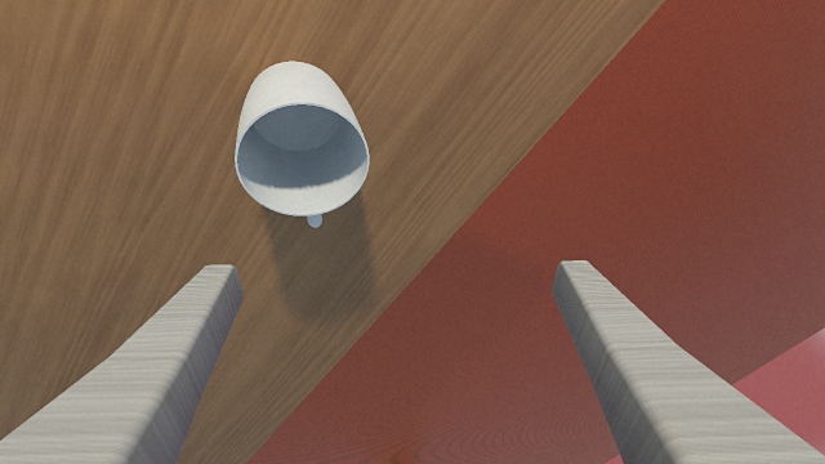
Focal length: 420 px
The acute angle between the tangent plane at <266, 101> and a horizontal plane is 89°.
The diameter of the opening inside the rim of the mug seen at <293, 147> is 73 mm.
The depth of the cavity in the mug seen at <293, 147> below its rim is 73 mm.
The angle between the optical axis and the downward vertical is 44°.
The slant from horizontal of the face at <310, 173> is 86°.
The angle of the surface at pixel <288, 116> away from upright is 90°.
